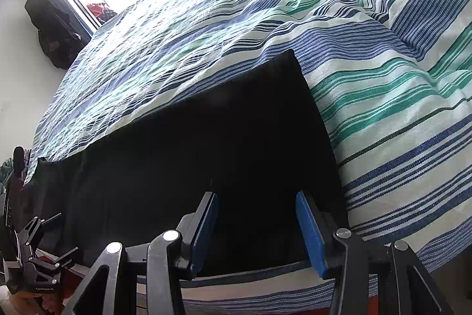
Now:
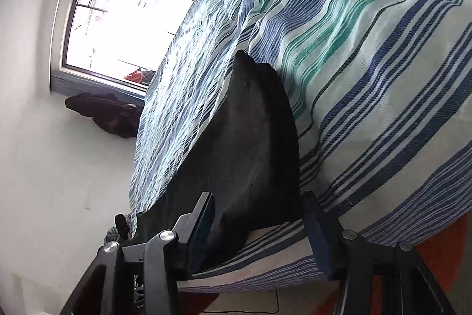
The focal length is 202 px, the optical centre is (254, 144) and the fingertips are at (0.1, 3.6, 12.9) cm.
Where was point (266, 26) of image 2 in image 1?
[303, 33]
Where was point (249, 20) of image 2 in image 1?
[272, 15]
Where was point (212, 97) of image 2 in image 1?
[191, 68]
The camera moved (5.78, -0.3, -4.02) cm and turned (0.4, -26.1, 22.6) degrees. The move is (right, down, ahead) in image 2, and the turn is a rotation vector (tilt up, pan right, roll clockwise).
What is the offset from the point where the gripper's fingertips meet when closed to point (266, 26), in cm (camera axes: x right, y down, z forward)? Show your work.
Same point in image 1: (303, 33)
Lens distortion: significant, but it mostly cancels in the depth
Corrected for the turn = (303, 33) rotated by (-0.4, 26.1, -22.6) degrees = (356, -18)
Shift in x = 356 - 266 = 90 px
Pixels from centre = 356 - 254 = 102 px
Depth = (focal length * move right - pixels from centre * move ahead) / shift = (202 * 5.78 - 102 * (-4.02)) / 90 = (1167.56 - (-410.04)) / 90 = 1577.6 / 90 = 17.5 cm
Right of the camera ~ 1.2 cm
Down from the camera ~ -11.6 cm
Offset = (right, down, depth) - fingertips = (1.2, -11.6, 17.5) - (0.1, 3.6, 12.9) = (1.1, -15.2, 4.6) cm
Between the fingers? no
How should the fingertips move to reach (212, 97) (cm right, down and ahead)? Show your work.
Same point in image 1: (191, 68)
Lens distortion: too large to triangulate
Depth ~ 27.4 cm
Right of the camera ~ -6.0 cm
Down from the camera ~ -6.6 cm
Offset = (right, down, depth) - fingertips = (-6.0, -6.6, 27.4) - (0.1, 3.6, 12.9) = (-6.1, -10.2, 14.5) cm
Between the fingers? no
